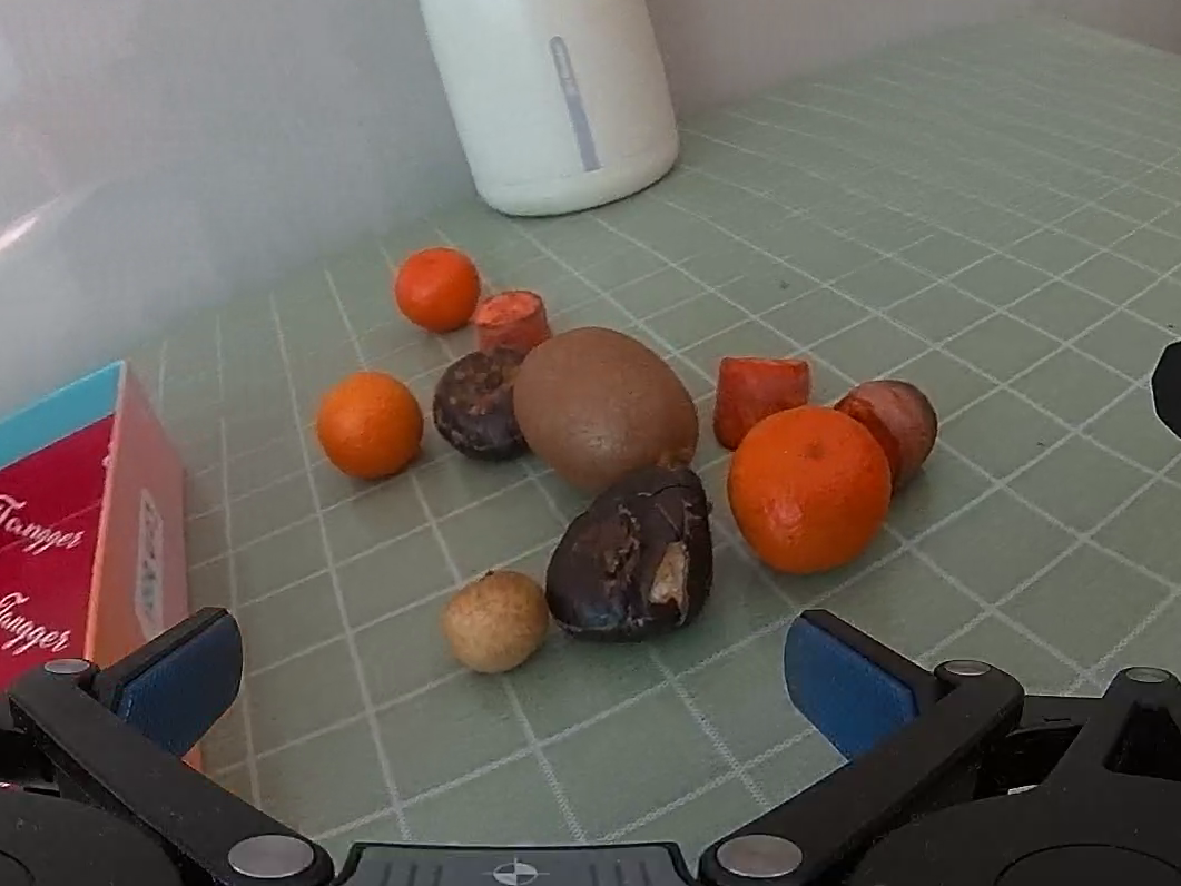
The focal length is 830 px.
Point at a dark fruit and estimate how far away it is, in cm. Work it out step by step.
Location: (630, 569)
Opposite edges: (628, 475), (628, 639)
Span in pixels = 639 - 475 = 164 px
True span ≈ 4.2 cm
Depth = focal length · true span / span in pixels = 830 · 4.2 / 164 = 21.3 cm
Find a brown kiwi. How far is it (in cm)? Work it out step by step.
Location: (600, 407)
Opposite edges: (522, 430), (679, 381)
Span in pixels = √((679 - 522)² + (430 - 381)²) = 164 px
True span ≈ 4.9 cm
Depth = focal length · true span / span in pixels = 830 · 4.9 / 164 = 24.8 cm
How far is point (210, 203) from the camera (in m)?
0.519
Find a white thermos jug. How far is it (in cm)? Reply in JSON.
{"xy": [544, 46], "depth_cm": 41.3}
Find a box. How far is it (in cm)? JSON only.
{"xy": [30, 543], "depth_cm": 33.6}
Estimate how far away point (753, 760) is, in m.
0.169
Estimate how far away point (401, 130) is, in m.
0.537
